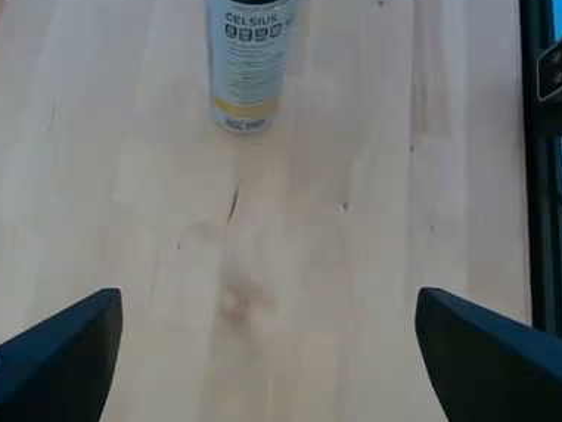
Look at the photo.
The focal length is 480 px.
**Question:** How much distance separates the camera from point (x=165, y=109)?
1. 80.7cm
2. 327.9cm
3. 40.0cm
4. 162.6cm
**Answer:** 3

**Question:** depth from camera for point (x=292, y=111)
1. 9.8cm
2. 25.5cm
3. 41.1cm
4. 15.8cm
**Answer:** 3

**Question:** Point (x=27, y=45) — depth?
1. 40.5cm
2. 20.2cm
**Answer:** 1

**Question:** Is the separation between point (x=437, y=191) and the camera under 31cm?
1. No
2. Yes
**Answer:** 1

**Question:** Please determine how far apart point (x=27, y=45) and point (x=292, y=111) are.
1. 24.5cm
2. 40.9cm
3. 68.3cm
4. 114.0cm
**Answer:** 1

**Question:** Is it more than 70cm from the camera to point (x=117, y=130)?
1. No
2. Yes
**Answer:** 1

